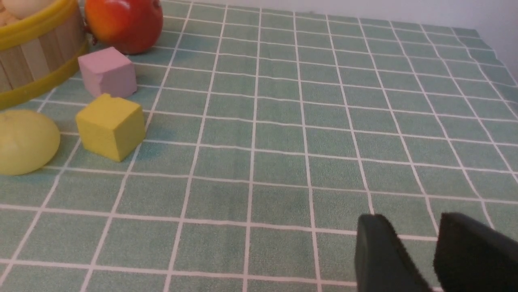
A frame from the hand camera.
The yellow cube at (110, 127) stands 3.6 cm high.
